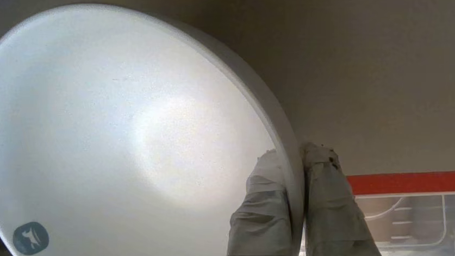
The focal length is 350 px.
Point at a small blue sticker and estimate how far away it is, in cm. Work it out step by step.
Location: (31, 238)
Edge pixels: (25, 224), (36, 253)
Size in the image = √((36 − 25)² + (253 − 224)²) = 31 px
Physical size ≈ 1.2 cm
Depth = focal length × physical size / size in the image = 350 × 1.2 / 31 = 13.5 cm
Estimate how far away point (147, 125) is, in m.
0.16
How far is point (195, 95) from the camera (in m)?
0.15
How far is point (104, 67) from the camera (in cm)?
13.5
